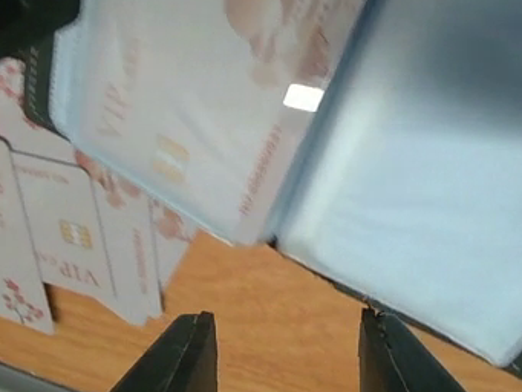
Relative to the end effector, the white card at (28, 137) falls on the left.
The gripper's remaining advance to be level with the white card at (28, 137) is 3.6 inches.
